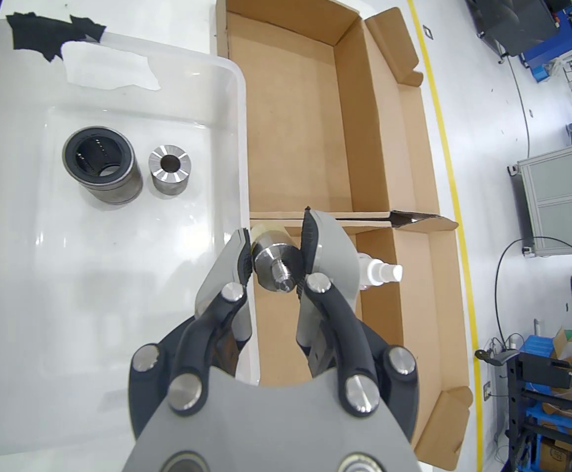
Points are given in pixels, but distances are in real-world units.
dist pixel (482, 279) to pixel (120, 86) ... 2360 millimeters.
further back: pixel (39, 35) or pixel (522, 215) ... Pixel (522, 215).
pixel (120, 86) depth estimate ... 217 millimeters.
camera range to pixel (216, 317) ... 79 millimeters.
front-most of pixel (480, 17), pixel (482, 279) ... Pixel (482, 279).
